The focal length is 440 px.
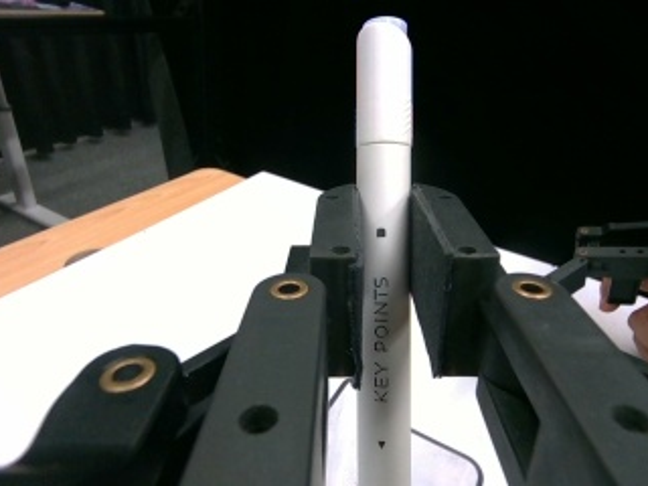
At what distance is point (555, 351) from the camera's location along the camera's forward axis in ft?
0.19

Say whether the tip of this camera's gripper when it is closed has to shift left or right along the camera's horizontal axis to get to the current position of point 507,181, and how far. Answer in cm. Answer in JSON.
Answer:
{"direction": "right", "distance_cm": 26.3}

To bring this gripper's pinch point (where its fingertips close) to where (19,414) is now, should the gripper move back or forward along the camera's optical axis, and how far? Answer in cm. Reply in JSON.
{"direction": "forward", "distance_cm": 15.8}

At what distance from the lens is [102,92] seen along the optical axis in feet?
7.28

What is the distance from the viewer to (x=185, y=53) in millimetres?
1189

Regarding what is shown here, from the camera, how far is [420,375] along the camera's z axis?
12.68 inches

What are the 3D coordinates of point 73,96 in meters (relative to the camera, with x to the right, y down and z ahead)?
(-1.149, -0.677, 2.076)

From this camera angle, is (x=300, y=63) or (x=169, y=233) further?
(x=300, y=63)

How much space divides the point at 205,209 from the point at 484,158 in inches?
16.74

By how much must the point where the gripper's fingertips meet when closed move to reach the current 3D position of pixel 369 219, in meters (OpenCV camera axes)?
(-0.006, -0.012, 0.000)

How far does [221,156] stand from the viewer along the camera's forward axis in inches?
41.31

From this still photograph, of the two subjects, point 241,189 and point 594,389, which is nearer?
point 594,389

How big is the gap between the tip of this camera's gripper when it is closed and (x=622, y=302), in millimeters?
249

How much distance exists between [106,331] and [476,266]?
325mm

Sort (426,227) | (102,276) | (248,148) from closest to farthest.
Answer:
1. (426,227)
2. (102,276)
3. (248,148)

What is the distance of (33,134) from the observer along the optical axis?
198.3 cm

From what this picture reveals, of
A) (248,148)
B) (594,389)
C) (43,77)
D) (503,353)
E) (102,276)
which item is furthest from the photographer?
(43,77)

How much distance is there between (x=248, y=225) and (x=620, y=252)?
1.124ft

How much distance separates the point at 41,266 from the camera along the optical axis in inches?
16.28

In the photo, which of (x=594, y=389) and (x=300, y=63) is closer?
(x=594, y=389)

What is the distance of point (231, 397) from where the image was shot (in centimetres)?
5.4

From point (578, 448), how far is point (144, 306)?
36.1cm

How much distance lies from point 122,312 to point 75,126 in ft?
7.14

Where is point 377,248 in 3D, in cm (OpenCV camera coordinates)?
(1.4, 0.1, 11.0)

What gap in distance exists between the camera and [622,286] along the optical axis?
0.27 meters

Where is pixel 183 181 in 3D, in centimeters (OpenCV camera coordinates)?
(-18.7, -8.3, 59.6)

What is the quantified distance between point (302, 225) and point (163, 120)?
101.4 cm
